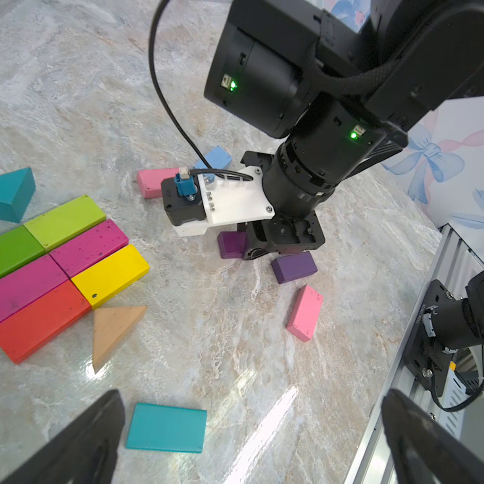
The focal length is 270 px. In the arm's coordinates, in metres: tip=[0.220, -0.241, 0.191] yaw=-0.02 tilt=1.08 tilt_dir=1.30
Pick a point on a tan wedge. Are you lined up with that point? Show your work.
Tan wedge: pixel (113, 331)
Where the gripper would land, going straight down: (169, 414)
Offset right in the image: about -0.056 m
Offset up in the image: about 0.054 m
Image right, in the arm's axes = (cos(yaw), sin(yaw)) = (cos(-0.02), sin(-0.02)) = (1.000, -0.020)
Image up, in the arm's axes = (-sin(yaw), cos(yaw)) = (0.020, 1.000)
Move = offset right * image right + offset up * image up = -0.056 * (1.000, -0.020) + 0.054 * (0.020, 1.000) = (-0.055, 0.055) m
Goal = tip + move = (0.220, -0.241) + (-0.055, 0.055) = (0.165, -0.186) m
Distance to move = sqrt((-0.055)^2 + 0.055^2) = 0.078 m
Lined up (within 0.02 m)? 0.078 >= 0.02, so no
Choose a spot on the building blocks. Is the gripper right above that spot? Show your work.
Building blocks: pixel (41, 268)
Where the gripper would land, going straight down: (169, 414)
Offset right in the image: about -0.123 m
Offset up in the image: about 0.099 m
Image right, in the arm's axes = (cos(yaw), sin(yaw)) = (cos(-0.02), sin(-0.02)) = (1.000, -0.020)
Image up, in the arm's axes = (-sin(yaw), cos(yaw)) = (0.020, 1.000)
Move = offset right * image right + offset up * image up = -0.123 * (1.000, -0.020) + 0.099 * (0.020, 1.000) = (-0.121, 0.101) m
Goal = tip + move = (0.220, -0.241) + (-0.121, 0.101) = (0.099, -0.140) m
Distance to move = sqrt((-0.121)^2 + 0.101^2) = 0.158 m
Lined up (within 0.02 m)? 0.158 >= 0.02, so no
